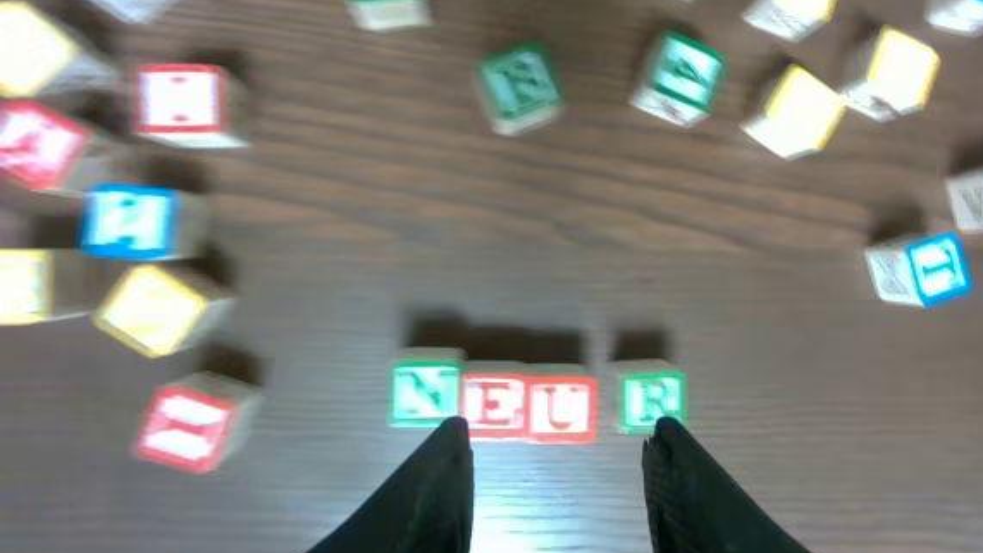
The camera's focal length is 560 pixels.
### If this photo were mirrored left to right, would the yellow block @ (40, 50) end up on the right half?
Yes.

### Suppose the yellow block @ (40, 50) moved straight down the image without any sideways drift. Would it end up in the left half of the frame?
Yes.

